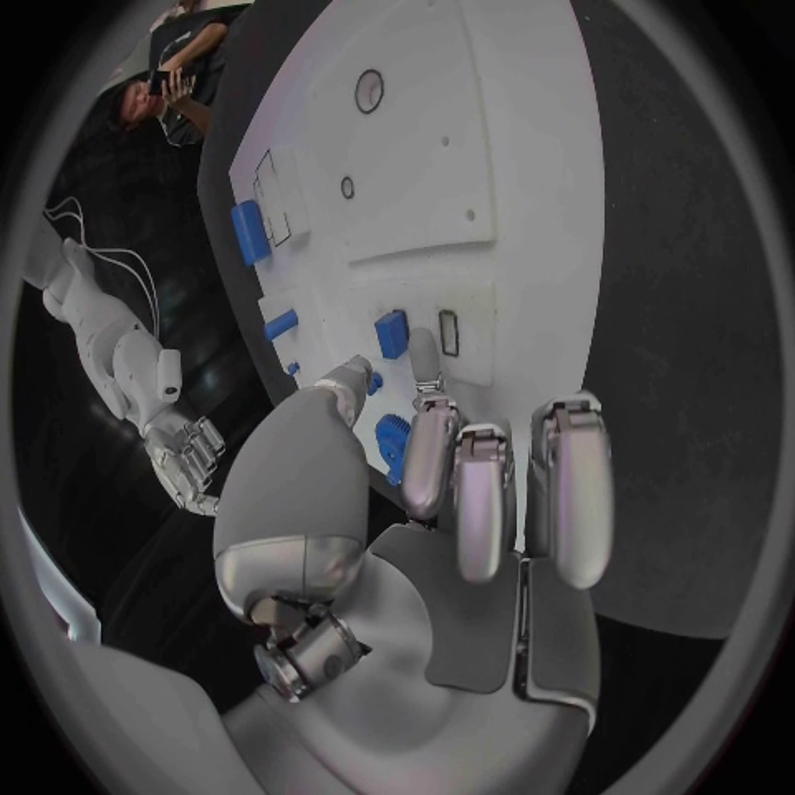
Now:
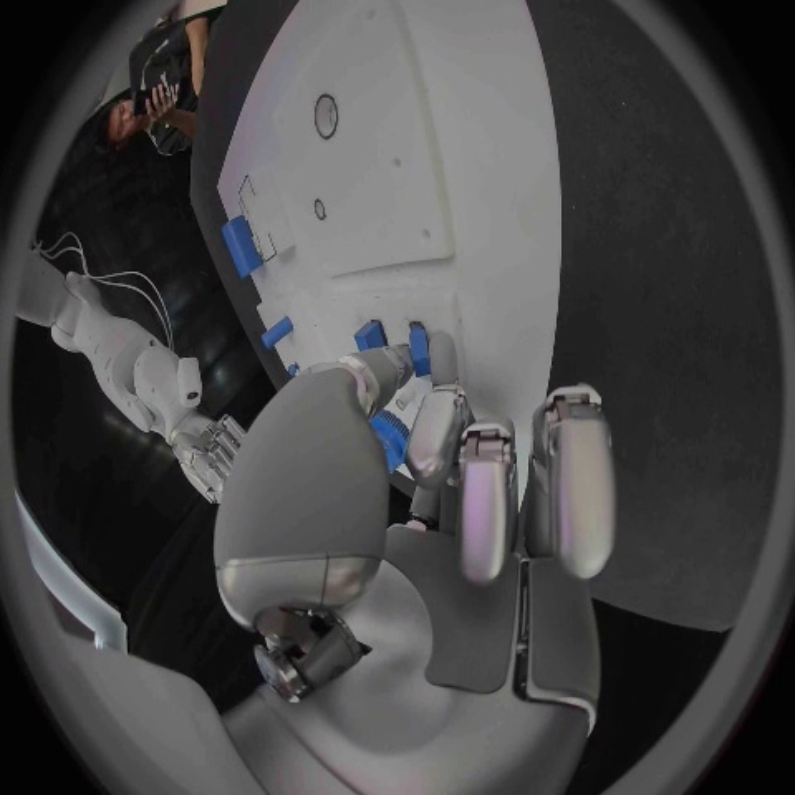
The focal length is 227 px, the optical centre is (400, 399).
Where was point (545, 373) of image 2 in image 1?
[582, 367]
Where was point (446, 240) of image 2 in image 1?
[491, 223]
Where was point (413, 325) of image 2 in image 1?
[443, 314]
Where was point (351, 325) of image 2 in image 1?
[369, 316]
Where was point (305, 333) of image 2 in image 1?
[311, 329]
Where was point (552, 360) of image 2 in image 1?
[589, 354]
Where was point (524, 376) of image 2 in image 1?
[557, 373]
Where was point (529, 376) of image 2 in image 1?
[563, 373]
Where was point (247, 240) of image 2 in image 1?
[256, 226]
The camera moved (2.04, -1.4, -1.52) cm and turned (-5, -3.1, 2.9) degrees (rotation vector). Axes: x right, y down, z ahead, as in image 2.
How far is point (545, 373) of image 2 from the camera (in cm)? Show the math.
In image 1: (582, 367)
Lens distortion: too large to triangulate
Estimated depth ≈ 10.0 cm
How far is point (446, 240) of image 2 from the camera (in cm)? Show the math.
In image 1: (491, 223)
Lens distortion: too large to triangulate
Estimated depth ≈ 9.2 cm
